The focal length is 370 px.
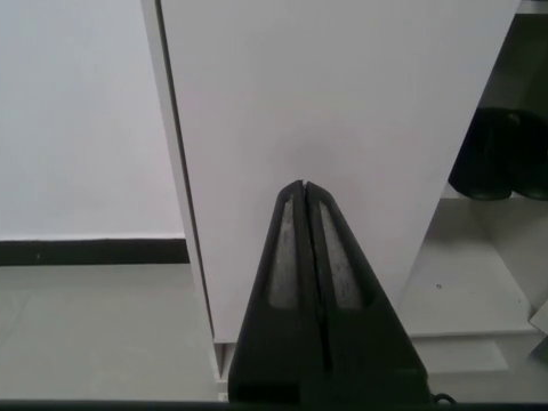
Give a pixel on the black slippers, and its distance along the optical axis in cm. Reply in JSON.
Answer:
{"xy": [506, 154], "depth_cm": 47.6}

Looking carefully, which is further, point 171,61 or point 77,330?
point 77,330

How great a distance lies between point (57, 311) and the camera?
2.264 feet

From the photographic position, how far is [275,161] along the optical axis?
0.310m

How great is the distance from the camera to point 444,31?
254 millimetres

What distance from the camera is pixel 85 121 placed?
57.8 cm

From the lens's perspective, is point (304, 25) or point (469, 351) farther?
point (469, 351)

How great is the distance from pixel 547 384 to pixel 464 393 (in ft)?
0.477

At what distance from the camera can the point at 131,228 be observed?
720mm

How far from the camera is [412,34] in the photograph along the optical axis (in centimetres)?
25.4

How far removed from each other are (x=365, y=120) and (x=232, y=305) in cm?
25.8

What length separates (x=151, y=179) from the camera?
25.62 inches

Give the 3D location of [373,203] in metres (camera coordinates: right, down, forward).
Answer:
(0.093, -0.002, 0.351)

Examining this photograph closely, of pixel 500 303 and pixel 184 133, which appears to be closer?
pixel 184 133

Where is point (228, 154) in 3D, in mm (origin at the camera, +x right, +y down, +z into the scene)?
(-37, -41, 301)

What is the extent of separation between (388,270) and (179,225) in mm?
435

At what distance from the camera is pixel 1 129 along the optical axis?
58.1 cm

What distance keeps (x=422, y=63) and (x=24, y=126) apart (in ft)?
1.921
